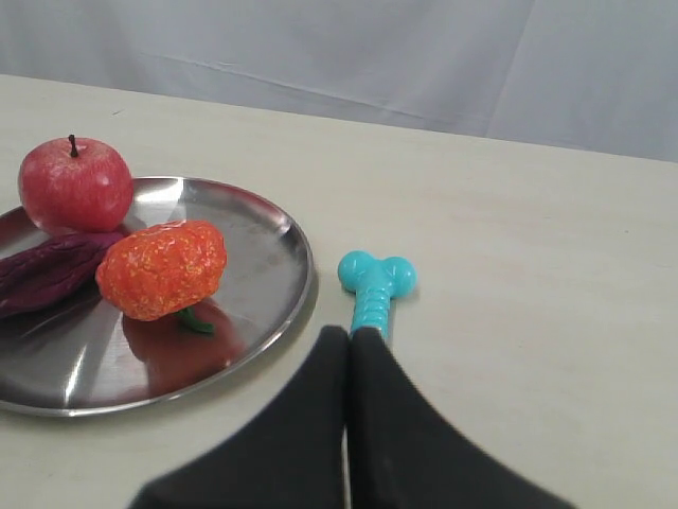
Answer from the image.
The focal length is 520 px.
### Check if the spot at <196, 366> is closer to camera than the spot at <102, 207>.
yes

### What's the 3D distance the spot at <102, 207> to the spot at <156, 180> (millimetres)?
approx. 91 mm

### Measure how far the spot at <489, 365> and the spot at <398, 474> are from each other. [millimetres]
approx. 315 mm

### Give the depth of the spot at <318, 452> relative to the camera. [millimetres]
approx. 67 mm

### Depth-wise, which is further back, the spot at <257, 210> or the spot at <489, 365>?
the spot at <257, 210>

